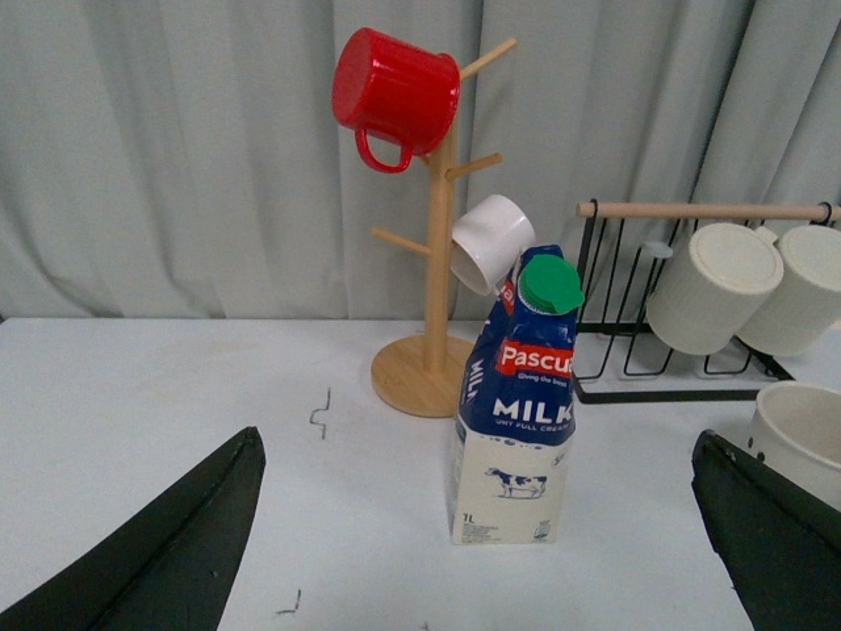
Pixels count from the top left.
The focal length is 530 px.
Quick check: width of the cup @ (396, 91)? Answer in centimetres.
The cup @ (396, 91): about 8.9cm.

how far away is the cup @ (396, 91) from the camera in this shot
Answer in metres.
It's 0.347m away.

